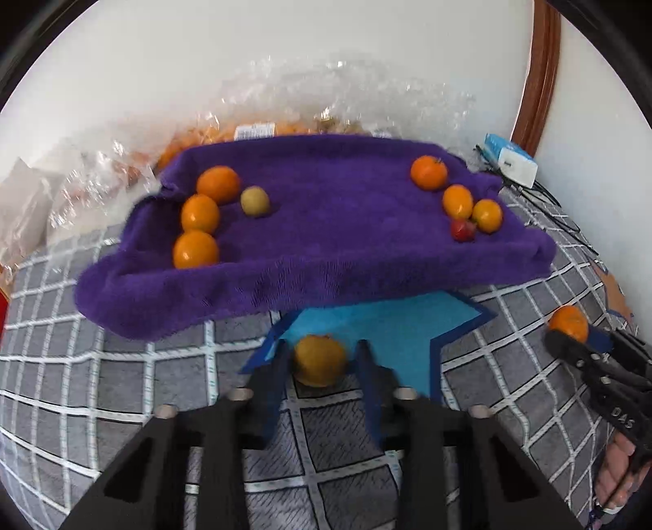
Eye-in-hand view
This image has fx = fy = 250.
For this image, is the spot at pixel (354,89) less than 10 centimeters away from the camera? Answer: No.
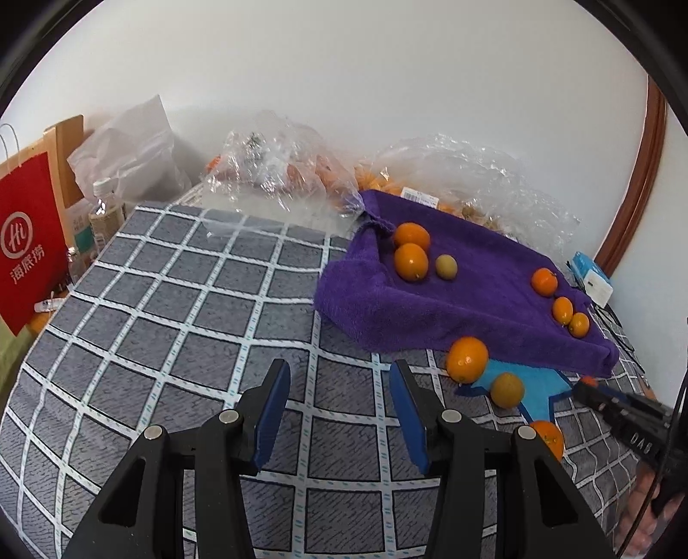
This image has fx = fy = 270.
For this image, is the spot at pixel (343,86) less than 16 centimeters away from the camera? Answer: No.
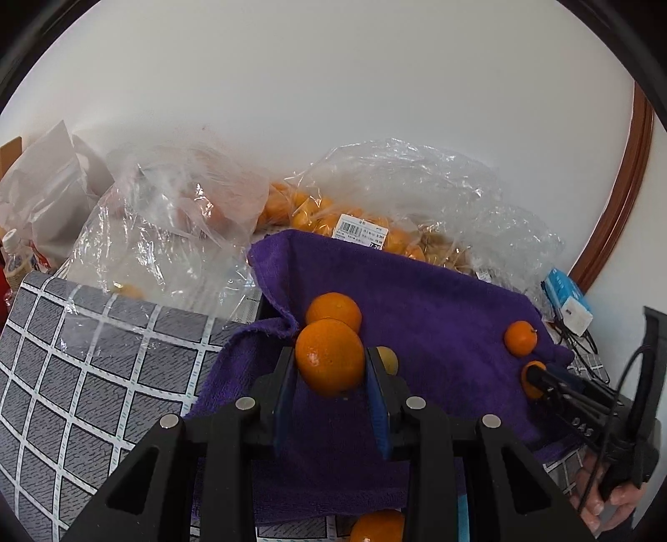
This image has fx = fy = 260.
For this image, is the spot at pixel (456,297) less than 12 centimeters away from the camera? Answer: No.
